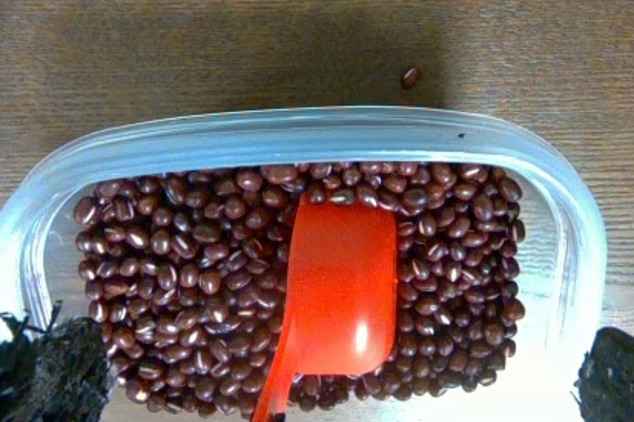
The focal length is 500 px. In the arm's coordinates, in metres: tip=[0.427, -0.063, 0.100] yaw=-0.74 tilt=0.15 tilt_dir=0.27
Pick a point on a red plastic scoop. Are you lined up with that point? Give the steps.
Red plastic scoop: pixel (341, 306)
Going straight down, the gripper lands at: (338, 241)
Offset right in the picture ≈ 0.001 m
Offset up in the picture ≈ -0.016 m
Picture right, in the arm's axes = (cos(yaw), sin(yaw)) = (cos(-0.74), sin(-0.74)) = (0.738, -0.674)
Picture up, in the arm's axes = (-sin(yaw), cos(yaw)) = (0.674, 0.738)
Move = offset right × picture right + offset up × picture up = 0.001 × (0.738, -0.674) + (-0.016) × (0.674, 0.738) = (-0.010, -0.012) m
Target = tip + move = (0.427, -0.063) + (-0.010, -0.012) = (0.417, -0.075) m
Length of the move = √((-0.010)² + (-0.012)²) = 0.016 m
Lined up (within 0.02 m)? 0.016 < 0.02, so yes
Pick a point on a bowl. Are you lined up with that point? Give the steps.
Bowl: pixel (525, 407)
Going straight down, the gripper lands at: (338, 241)
Offset right in the picture ≈ 0.096 m
Offset up in the picture ≈ -0.123 m
Picture right, in the arm's axes = (cos(yaw), sin(yaw)) = (cos(-0.74), sin(-0.74)) = (0.738, -0.674)
Picture up, in the arm's axes = (-sin(yaw), cos(yaw)) = (0.674, 0.738)
Move = offset right × picture right + offset up × picture up = 0.096 × (0.738, -0.674) + (-0.123) × (0.674, 0.738) = (-0.012, -0.155) m
Target = tip + move = (0.427, -0.063) + (-0.012, -0.155) = (0.415, -0.218) m
Length of the move = √((-0.012)² + (-0.155)²) = 0.155 m
Lined up (within 0.02 m)? 0.155 ≥ 0.02, so no
